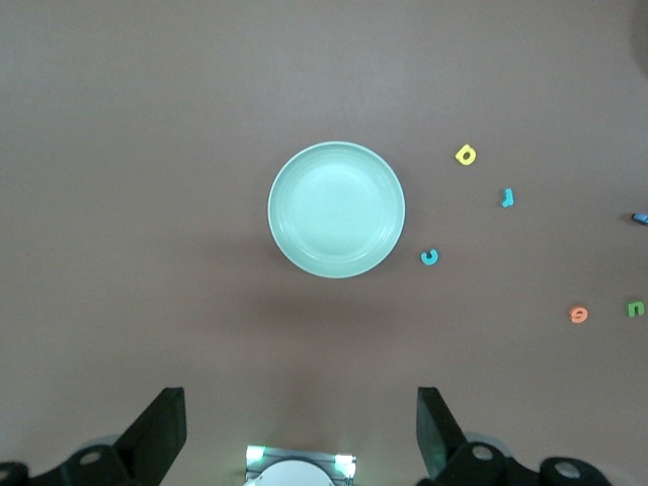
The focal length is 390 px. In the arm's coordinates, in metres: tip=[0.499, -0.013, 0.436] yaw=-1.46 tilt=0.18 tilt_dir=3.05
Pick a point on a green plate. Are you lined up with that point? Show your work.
Green plate: at (336, 203)
Spot straight below the gripper: (330, 212)
Gap right in the picture ≈ 0.009 m
Gap up in the picture ≈ 0.013 m
Picture right, in the arm's axes = (cos(yaw), sin(yaw)) = (cos(-1.46), sin(-1.46)) = (0.111, -0.994)
Picture up, in the arm's axes = (-sin(yaw), cos(yaw)) = (0.994, 0.111)
Move = gap right × picture right + gap up × picture up = 0.009 × (0.111, -0.994) + 0.013 × (0.994, 0.111) = (0.014, -0.008) m
New position = tip + move = (0.499, -0.013) + (0.014, -0.008) = (0.513, -0.021) m
Length of the move = √(0.014² + (-0.008)²) = 0.016 m
Lined up (within 0.02 m)? 0.016 < 0.02, so yes
